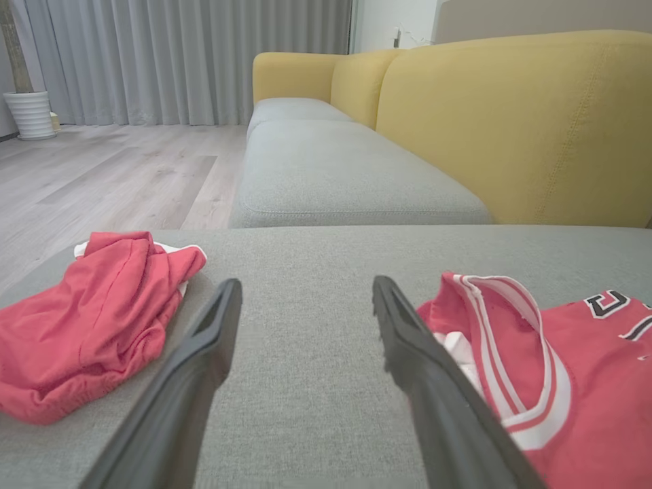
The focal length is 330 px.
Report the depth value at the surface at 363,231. 49.6 cm
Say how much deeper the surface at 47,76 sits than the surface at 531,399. 290.1 cm
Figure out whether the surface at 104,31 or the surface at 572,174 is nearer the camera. the surface at 572,174
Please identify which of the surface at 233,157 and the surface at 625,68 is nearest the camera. the surface at 625,68
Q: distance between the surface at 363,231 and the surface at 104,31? 391.7 cm
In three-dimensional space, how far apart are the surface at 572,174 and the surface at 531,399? 60.5 cm
